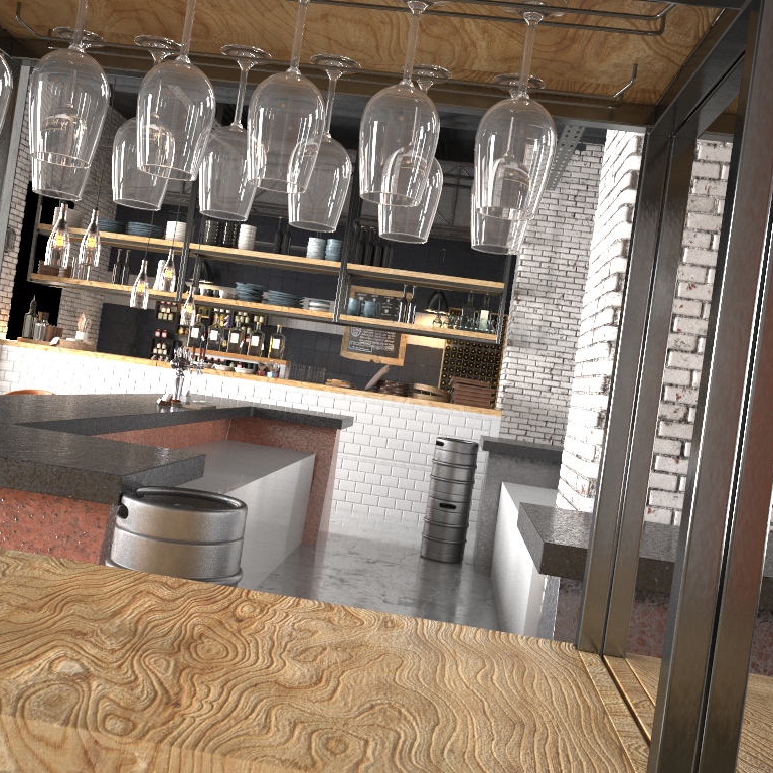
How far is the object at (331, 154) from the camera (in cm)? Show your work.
Endpoints: (339, 55), (312, 231)
Physical size: about 28.7 cm
Size in the image = sqrt((339 - 312)^2 + (231 - 55)^2) = 178 px
Focal length: about 890 px
Depth = focal length * physical size / size in the image = 890 * 28.7 / 178 = 143.5 cm
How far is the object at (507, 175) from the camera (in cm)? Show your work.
Endpoints: (526, 73), (488, 253)
Physical size: about 29.0 cm
Size in the image = sqrt((526 - 488)^2 + (253 - 73)^2) = 184 px
Depth = focal length * physical size / size in the image = 890 * 29.0 / 184 = 140.3 cm
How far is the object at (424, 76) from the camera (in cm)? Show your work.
Endpoints: (443, 67), (398, 242)
Physical size: about 28.7 cm
Size in the image = sqrt((443 - 398)^2 + (242 - 67)^2) = 181 px
Depth = focal length * physical size / size in the image = 890 * 28.7 / 181 = 141.1 cm
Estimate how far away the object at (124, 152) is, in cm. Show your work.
Endpoints: (152, 36), (136, 209)
Physical size: about 28.6 cm
Size in the image = sqrt((152 - 136)^2 + (209 - 36)^2) = 174 px
Depth = focal length * physical size / size in the image = 890 * 28.6 / 174 = 146.3 cm
